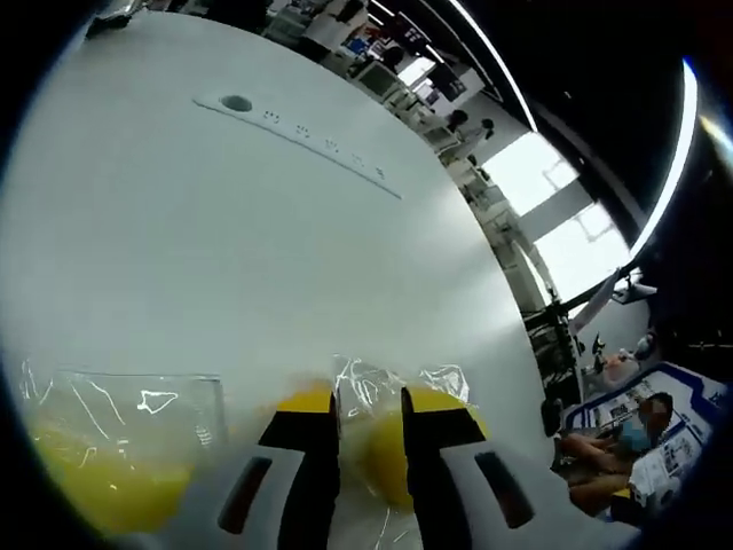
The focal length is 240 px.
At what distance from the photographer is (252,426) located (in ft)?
0.280

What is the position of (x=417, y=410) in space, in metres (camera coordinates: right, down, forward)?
(0.018, 0.052, 0.081)

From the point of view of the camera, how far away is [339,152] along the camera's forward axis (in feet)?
0.906

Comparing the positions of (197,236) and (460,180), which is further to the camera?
(460,180)

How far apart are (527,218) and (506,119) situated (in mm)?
2594

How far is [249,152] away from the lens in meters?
0.167

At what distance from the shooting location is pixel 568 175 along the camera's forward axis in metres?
3.358

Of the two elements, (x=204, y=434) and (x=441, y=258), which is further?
(x=441, y=258)

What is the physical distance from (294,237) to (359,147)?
0.239 meters

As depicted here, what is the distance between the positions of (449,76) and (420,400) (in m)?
3.623

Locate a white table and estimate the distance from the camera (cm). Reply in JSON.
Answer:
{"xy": [230, 251], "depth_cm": 12.2}

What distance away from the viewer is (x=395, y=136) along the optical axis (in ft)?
1.798

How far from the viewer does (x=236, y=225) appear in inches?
5.20

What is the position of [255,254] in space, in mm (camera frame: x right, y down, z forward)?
(-69, -12, 134)

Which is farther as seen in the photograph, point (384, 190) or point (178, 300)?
point (384, 190)

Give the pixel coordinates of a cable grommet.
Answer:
(236, 103)

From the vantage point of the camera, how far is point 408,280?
0.236m

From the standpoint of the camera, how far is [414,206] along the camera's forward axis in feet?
1.158

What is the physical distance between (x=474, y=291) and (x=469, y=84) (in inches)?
259.02
